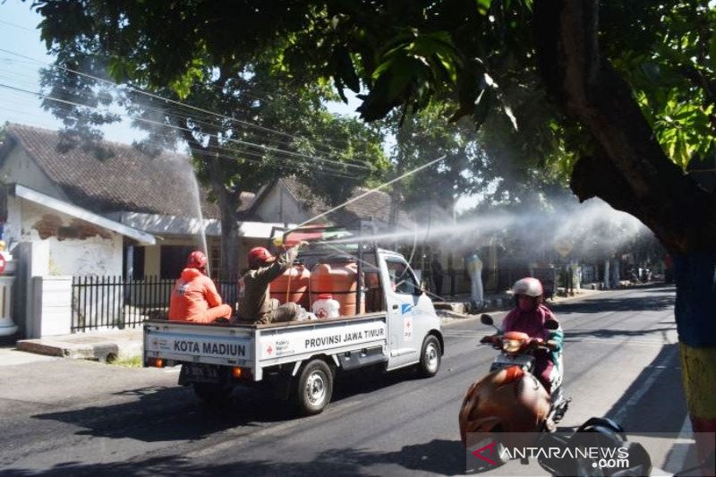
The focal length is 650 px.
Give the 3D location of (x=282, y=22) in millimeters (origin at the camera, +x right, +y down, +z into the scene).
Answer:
(-605, -1726, 5164)

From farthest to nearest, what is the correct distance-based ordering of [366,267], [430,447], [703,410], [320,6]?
[366,267], [430,447], [320,6], [703,410]

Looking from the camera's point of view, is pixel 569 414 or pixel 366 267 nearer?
pixel 569 414

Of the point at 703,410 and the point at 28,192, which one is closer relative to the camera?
the point at 703,410

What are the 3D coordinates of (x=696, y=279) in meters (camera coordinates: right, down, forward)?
(1.80, 0.22, 3.43)

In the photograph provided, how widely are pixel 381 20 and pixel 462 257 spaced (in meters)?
31.0

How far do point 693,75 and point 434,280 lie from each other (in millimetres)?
21924

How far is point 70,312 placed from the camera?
520 inches

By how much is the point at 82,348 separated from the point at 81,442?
5.56 meters

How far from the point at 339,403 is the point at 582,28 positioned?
230 inches

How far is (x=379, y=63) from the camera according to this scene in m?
3.06

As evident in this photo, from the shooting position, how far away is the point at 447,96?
19.8 feet

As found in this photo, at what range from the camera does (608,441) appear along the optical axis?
396 cm

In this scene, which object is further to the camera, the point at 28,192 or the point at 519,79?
the point at 28,192

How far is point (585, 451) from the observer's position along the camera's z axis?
3.99 m

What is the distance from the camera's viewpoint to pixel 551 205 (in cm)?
2927

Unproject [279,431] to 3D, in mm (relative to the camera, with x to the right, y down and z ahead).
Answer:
(-815, 2012, 6715)

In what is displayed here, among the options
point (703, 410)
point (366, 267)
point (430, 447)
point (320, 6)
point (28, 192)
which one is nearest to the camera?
point (703, 410)

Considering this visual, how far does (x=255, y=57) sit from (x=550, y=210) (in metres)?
24.5

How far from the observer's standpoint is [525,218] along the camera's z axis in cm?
2916

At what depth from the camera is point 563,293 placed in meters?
33.0

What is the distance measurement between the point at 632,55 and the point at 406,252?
2410cm

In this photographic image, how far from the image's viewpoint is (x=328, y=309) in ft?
27.6
